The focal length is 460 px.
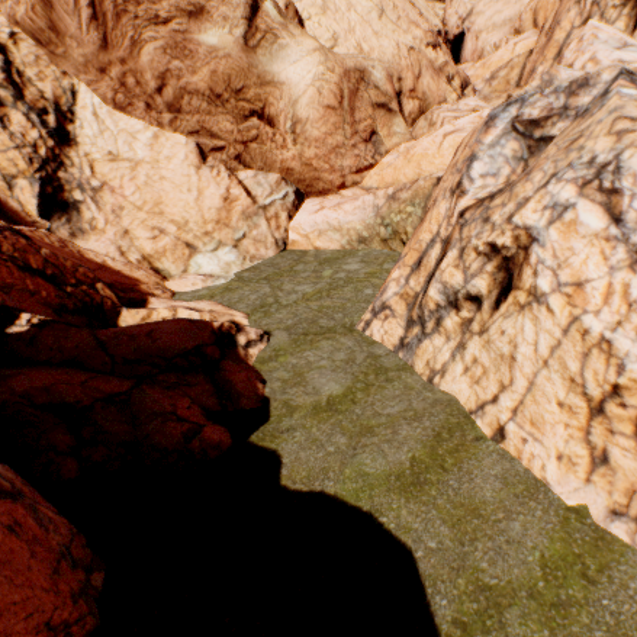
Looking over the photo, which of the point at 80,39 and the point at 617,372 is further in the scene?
the point at 80,39

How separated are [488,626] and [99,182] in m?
21.8

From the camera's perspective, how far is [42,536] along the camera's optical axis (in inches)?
272

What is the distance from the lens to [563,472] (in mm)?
8293

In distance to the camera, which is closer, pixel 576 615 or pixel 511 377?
pixel 576 615

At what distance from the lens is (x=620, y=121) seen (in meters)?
8.31

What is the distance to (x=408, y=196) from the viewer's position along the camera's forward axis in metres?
20.1

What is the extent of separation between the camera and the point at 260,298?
18103mm

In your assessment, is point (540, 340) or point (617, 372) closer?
point (617, 372)

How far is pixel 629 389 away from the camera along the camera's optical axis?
24.2 ft

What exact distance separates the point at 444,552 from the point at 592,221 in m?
6.48

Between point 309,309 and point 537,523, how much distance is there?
1063 cm

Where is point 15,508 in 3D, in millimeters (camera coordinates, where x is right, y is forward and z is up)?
(-4139, 6906, -2624)

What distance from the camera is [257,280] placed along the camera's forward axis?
19894mm

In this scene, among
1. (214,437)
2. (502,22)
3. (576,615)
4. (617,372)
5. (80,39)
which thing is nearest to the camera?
(576,615)

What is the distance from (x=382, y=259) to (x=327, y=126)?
809cm

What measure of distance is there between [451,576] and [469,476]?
2.11 m

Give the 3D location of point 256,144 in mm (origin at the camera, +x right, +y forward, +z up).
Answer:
(-2981, 23448, 8653)

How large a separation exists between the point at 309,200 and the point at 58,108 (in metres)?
11.8

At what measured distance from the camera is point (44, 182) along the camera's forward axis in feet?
67.3

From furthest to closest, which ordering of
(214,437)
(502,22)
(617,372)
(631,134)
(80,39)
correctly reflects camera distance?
1. (502,22)
2. (80,39)
3. (214,437)
4. (631,134)
5. (617,372)

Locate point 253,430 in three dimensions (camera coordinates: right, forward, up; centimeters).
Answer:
(-146, 1098, -258)

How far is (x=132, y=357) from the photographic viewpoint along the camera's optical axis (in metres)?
12.7
